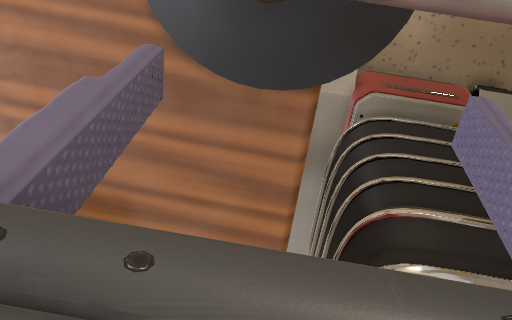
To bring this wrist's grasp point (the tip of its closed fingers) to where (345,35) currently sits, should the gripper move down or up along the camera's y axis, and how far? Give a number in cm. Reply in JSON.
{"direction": "up", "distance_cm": 7.3}

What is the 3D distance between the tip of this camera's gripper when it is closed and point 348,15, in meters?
0.191

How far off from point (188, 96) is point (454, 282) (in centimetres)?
38.6

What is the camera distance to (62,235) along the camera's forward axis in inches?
3.02

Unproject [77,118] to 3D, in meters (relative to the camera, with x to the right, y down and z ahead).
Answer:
(-0.051, -0.012, 0.135)

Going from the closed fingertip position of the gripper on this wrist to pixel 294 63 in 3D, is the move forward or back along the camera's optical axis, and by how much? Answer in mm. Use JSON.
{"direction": "forward", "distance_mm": 193}

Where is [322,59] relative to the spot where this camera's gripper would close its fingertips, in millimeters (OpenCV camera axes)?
(32, -56, 190)

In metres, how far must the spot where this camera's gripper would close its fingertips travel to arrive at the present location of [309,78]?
0.211

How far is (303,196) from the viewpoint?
1257mm

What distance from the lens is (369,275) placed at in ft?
0.255

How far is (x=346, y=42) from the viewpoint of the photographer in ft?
1.263

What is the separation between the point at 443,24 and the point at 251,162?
0.883 m

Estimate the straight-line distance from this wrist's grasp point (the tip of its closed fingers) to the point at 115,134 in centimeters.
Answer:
8.7

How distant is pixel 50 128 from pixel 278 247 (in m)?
0.416

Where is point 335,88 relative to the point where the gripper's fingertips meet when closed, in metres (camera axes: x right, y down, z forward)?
(0.162, -0.140, 0.902)

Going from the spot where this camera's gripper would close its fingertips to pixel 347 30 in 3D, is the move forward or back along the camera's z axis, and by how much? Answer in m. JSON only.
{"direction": "forward", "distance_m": 0.172}

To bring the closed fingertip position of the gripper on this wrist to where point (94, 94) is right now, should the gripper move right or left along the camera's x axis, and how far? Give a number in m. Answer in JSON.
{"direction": "left", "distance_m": 0.074}

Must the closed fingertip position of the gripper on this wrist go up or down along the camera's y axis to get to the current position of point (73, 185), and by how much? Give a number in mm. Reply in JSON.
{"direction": "down", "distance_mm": 34}

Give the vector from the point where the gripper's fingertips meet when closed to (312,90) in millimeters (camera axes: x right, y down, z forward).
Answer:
(28, -35, 223)

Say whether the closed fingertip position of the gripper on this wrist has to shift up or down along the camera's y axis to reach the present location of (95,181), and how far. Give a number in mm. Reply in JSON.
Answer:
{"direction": "down", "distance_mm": 34}
